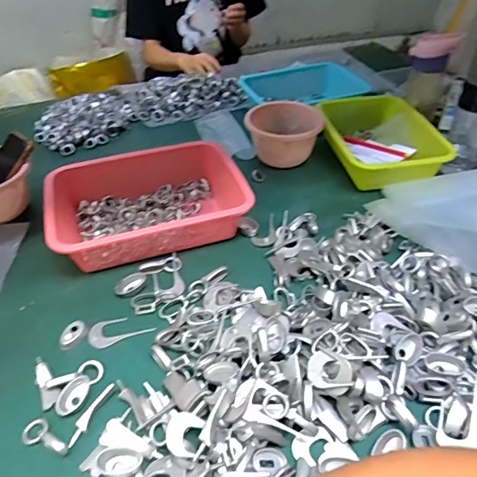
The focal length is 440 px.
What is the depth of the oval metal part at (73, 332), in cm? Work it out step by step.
Edge pixels: (59, 344), (84, 323)
Physical size ≈ 4.3 cm
Size in pixels = √((84 − 59)² + (344 − 323)²) = 33 px
Distance = focal length × physical size ÷ size in pixels = 440 × 4.3 ÷ 33 = 57.3 cm
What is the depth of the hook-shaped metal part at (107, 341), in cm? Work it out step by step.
Edge pixels: (95, 348), (155, 327)
Physical size ≈ 8.4 cm
Size in pixels = √((155 − 95)² + (348 − 327)²) = 64 px
Distance = focal length × physical size ÷ size in pixels = 440 × 8.4 ÷ 64 = 57.8 cm
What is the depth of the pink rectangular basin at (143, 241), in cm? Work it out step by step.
Edge pixels: (43, 236), (250, 185)
Physical size ≈ 35.0 cm
Size in pixels = √((250 − 43)² + (236 − 185)²) = 213 px
Distance = focal length × physical size ÷ size in pixels = 440 × 35.0 ÷ 213 = 72.3 cm
